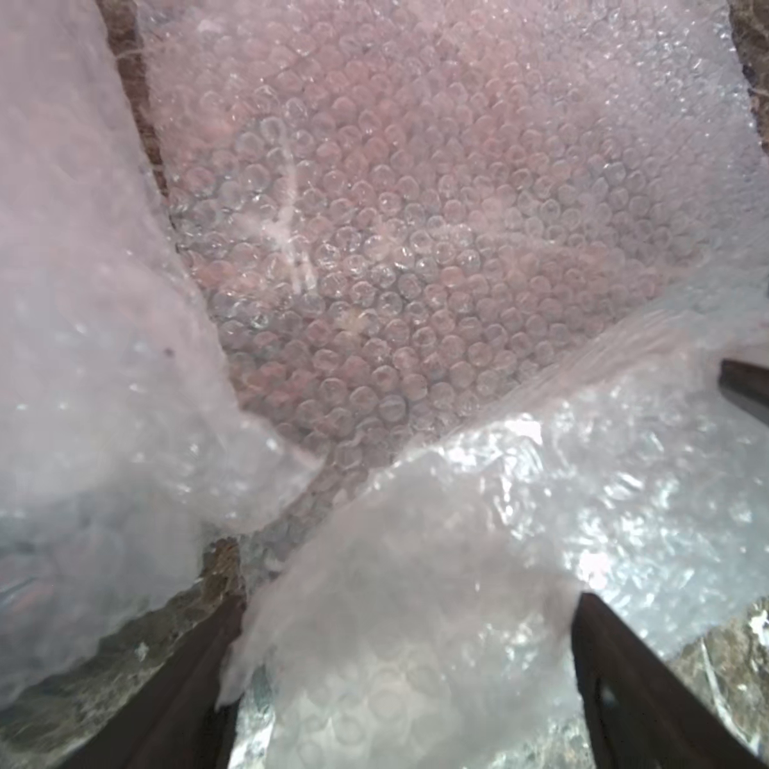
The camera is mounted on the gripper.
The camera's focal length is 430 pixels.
Based on the wrist camera, what up or down move of the end effector aligns it with the bubble wrap sheet at (450, 177)? -> Up: 2.9 inches.
how much further forward from fingertips to the bubble wrap sheet at (450, 177) -> About 5.4 inches.
Does the bubble wrap sheet at (450, 177) sit on the left-hand side of the gripper in this picture? -> No.
